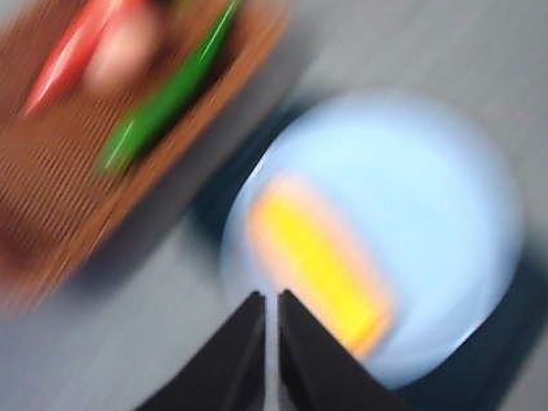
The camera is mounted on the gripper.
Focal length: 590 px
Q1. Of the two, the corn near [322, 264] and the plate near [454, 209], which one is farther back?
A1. The farther one is the plate.

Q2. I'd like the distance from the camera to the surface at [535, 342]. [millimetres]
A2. 433 millimetres.

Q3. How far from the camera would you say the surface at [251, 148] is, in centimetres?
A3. Roughly 51 centimetres from the viewpoint.

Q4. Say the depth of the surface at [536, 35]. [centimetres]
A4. Looks like 56 centimetres.

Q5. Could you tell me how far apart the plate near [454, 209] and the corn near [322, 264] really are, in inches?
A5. Close to 5 inches.

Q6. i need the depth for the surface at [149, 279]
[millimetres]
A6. Depth: 461 millimetres.

